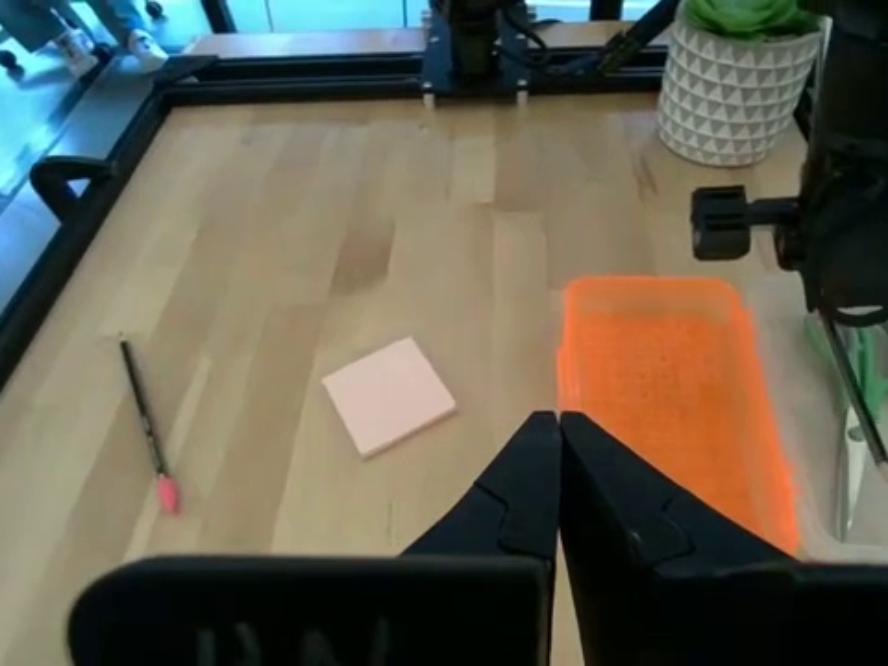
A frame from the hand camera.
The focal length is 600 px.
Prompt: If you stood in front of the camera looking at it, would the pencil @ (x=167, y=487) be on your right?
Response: yes

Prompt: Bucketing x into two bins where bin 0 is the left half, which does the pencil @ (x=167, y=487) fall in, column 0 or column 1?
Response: column 0

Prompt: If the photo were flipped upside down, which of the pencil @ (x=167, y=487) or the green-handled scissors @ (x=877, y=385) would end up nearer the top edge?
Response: the pencil

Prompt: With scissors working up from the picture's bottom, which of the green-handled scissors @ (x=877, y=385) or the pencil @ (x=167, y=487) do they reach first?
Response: the pencil

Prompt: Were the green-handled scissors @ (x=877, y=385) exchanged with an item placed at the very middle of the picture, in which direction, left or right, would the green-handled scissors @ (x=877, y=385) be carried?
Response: left

